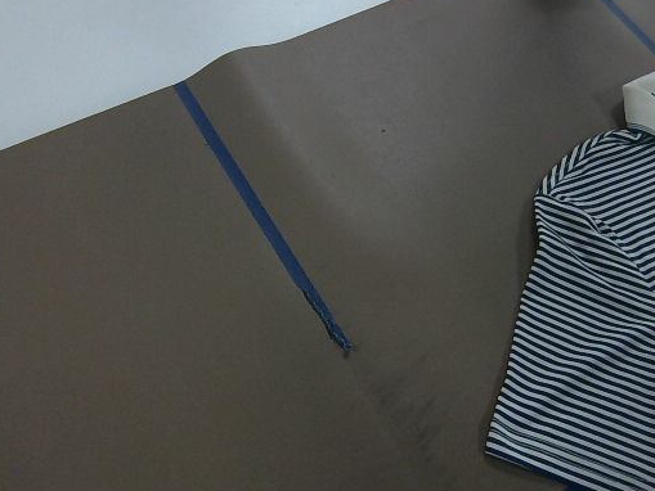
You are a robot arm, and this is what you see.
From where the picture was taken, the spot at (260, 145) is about 0.460 m away.
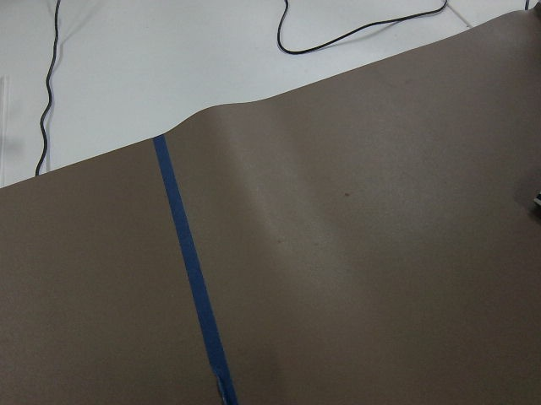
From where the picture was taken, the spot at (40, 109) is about 0.527 m away.
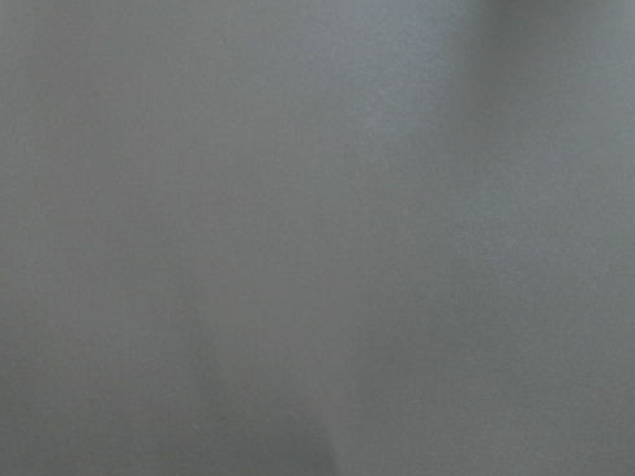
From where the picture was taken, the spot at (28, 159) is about 0.262 m away.
